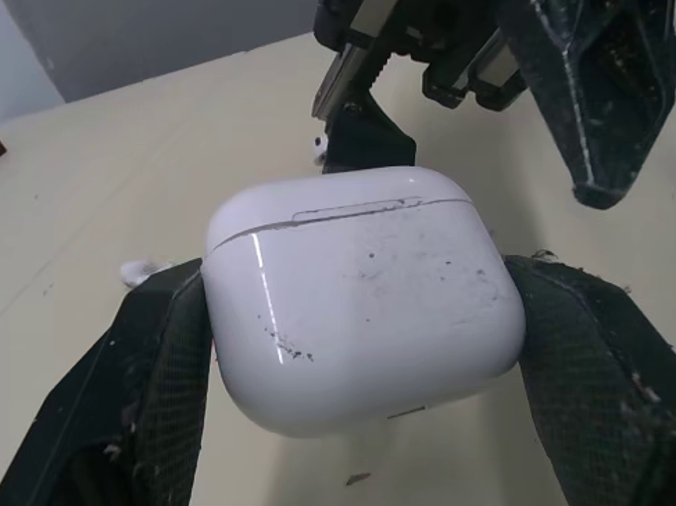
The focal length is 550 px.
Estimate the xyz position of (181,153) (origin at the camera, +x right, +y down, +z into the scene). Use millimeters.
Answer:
(-119, -75, 399)

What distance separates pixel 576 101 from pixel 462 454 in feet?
0.326

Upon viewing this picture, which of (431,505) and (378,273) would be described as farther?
(431,505)

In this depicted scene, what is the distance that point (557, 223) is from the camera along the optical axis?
0.197 meters

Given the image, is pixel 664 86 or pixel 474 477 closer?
pixel 664 86

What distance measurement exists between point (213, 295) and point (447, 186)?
46 millimetres

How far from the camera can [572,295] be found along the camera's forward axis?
0.077 m

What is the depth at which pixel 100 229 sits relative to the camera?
1.098 feet

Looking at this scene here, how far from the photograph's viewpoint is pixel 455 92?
0.517ft

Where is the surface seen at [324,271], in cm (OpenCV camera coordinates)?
(-0.2, 0.3, 8.6)

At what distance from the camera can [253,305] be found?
0.272ft

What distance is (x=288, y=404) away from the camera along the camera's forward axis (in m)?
0.079

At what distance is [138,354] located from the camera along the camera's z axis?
6.8cm

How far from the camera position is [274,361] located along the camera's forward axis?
7.9cm

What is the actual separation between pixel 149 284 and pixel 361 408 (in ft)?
0.128

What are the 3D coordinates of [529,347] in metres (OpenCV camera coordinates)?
(0.031, 0.016, 0.091)

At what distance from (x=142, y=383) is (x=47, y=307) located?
25.4cm

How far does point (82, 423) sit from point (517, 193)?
0.194 meters

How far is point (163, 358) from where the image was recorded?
0.228 feet

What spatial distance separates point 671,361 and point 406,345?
0.034m
